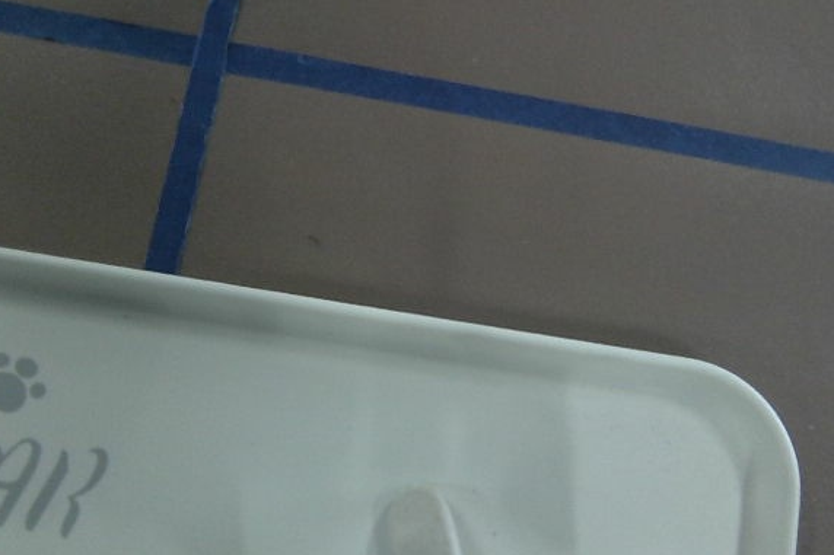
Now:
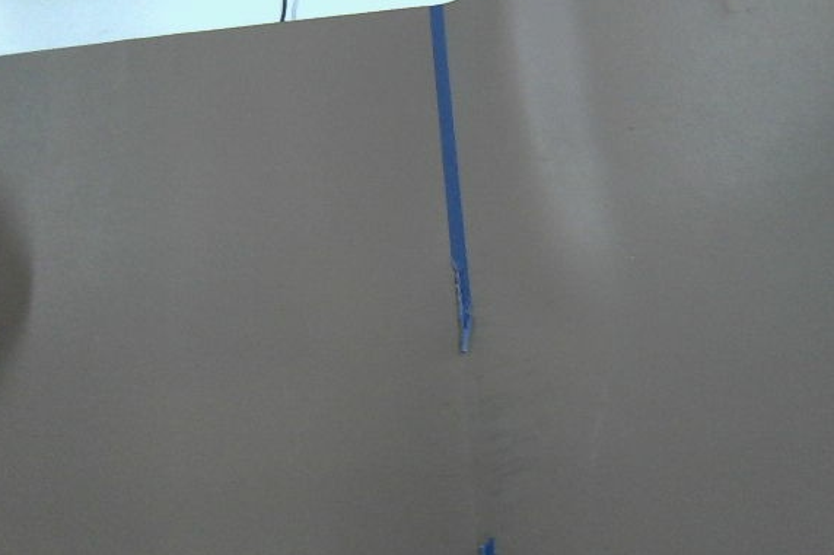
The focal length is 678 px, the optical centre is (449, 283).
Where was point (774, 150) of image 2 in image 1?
out of view
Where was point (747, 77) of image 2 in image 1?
out of view
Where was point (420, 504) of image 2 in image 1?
out of view
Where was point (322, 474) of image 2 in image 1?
out of view
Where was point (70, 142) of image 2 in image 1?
out of view
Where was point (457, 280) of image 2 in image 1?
out of view
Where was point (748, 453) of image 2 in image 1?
out of view
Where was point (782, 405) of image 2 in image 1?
out of view
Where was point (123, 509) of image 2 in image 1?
out of view
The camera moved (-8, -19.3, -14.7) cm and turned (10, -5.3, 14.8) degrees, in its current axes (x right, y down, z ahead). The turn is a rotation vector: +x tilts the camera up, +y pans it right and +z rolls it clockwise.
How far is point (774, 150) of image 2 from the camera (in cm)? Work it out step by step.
Same point in image 1: out of view, so can't triangulate
Estimated depth ~ 42.9 cm
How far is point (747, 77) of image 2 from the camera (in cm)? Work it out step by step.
Same point in image 1: out of view, so can't triangulate
Estimated depth ~ 44.7 cm
